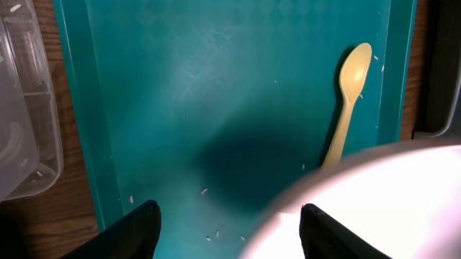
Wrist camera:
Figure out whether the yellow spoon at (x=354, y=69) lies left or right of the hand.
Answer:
right
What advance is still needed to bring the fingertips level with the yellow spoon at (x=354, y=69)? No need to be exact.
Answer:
0.15 metres
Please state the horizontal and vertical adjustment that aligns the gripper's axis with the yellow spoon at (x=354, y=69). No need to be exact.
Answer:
0.12 metres right, 0.03 metres up
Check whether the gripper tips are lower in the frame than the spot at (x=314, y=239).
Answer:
no
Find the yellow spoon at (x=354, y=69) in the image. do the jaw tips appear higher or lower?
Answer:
lower
